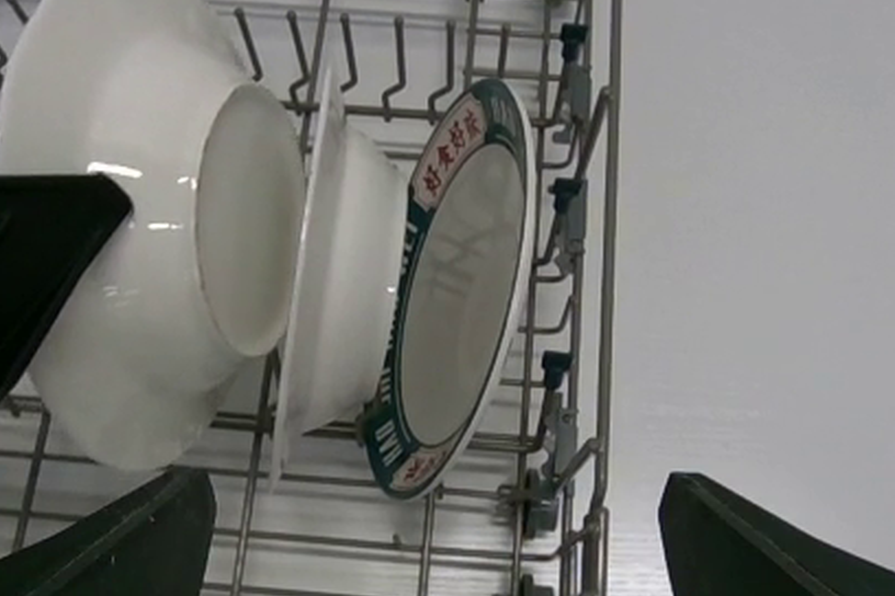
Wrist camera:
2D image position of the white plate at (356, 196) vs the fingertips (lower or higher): higher
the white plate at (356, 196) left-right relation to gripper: left
